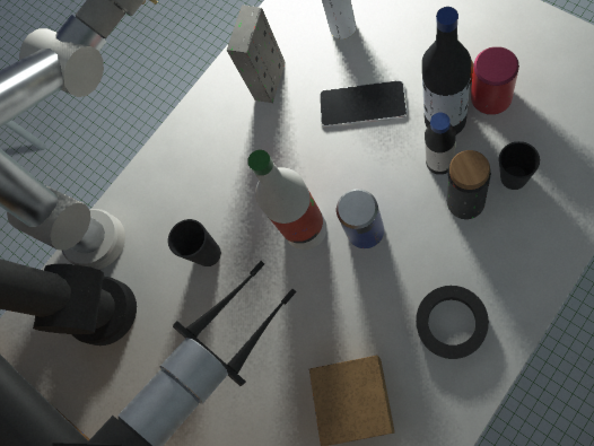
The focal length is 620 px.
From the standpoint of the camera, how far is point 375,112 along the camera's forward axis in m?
1.125

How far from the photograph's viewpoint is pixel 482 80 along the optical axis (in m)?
0.991

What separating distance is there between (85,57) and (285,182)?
1.261 feet

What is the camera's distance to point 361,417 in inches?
35.96

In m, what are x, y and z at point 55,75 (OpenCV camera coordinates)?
(-0.355, -0.220, 0.951)

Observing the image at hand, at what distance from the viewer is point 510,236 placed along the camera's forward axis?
3.307ft

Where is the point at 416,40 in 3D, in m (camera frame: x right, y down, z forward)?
(0.228, -0.351, 1.163)

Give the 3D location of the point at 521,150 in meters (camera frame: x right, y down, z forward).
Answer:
(0.371, -0.120, 0.993)

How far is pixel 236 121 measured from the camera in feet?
3.907

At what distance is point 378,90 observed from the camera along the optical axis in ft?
3.730

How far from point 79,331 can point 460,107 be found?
70.6 centimetres

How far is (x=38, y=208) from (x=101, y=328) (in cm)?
23.8

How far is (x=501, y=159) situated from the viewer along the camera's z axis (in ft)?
3.261

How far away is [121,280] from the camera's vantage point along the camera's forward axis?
1139mm

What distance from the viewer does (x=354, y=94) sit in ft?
3.759
